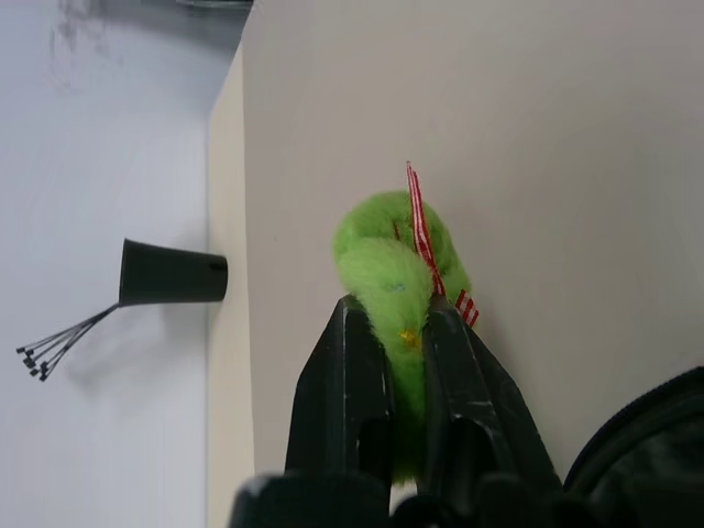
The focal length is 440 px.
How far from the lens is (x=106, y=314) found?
1.566ft

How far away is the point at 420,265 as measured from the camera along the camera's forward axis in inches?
3.41

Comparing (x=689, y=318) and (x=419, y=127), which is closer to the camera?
(x=689, y=318)

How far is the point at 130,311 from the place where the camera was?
557 millimetres

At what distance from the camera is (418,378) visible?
0.234 ft

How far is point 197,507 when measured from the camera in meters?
0.516

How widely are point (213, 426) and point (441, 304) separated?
0.517 metres

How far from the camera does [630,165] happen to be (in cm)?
12.5

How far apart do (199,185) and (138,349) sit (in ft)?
0.918

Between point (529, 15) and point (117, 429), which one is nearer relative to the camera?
point (529, 15)

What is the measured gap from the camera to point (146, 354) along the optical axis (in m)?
0.551

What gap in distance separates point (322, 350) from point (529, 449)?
3.5 cm

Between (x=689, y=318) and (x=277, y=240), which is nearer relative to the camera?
(x=689, y=318)

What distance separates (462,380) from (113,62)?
85.6cm

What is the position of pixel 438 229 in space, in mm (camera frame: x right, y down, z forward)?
(23, -11, 114)

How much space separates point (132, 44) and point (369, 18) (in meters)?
0.663

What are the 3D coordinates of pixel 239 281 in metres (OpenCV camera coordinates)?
(-0.125, 0.011, 0.492)

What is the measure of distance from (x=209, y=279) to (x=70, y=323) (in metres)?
0.179

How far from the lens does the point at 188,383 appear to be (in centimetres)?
56.2

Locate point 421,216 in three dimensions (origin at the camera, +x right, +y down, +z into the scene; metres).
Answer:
(0.018, -0.013, 0.106)

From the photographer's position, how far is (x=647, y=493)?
0.051 meters

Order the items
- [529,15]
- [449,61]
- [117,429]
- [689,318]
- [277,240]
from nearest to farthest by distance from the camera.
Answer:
[689,318] → [529,15] → [449,61] → [277,240] → [117,429]

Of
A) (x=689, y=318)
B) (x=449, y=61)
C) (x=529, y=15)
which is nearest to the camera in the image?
(x=689, y=318)
